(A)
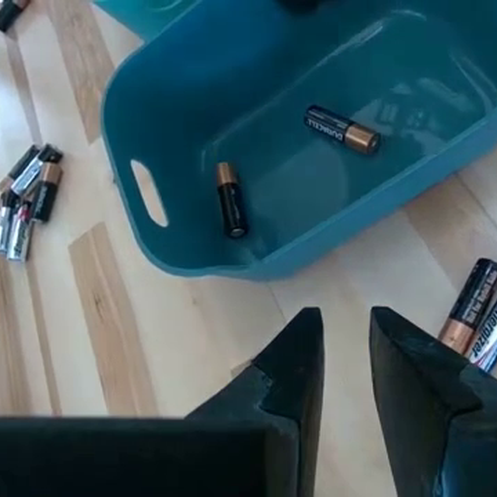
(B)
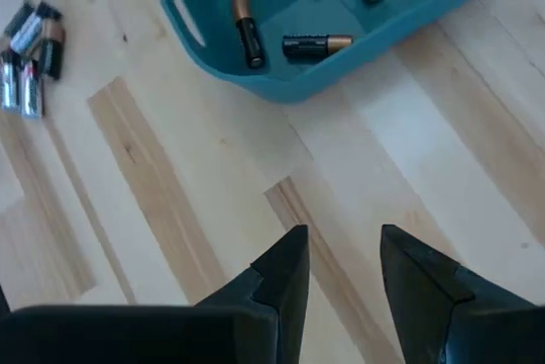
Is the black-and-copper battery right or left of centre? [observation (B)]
left
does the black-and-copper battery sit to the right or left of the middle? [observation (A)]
right
